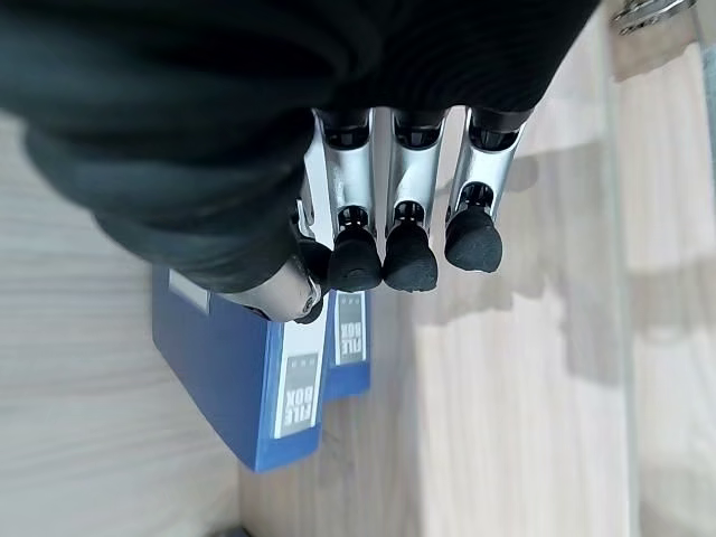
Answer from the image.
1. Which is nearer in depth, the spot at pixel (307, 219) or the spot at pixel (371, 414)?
spot at pixel (307, 219)
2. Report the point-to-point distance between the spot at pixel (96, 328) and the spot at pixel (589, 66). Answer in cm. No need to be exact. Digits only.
42
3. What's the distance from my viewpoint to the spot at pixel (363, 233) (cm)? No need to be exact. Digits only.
12
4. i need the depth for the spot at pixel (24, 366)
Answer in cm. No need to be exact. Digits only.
31
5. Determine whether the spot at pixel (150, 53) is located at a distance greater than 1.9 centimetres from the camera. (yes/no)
yes
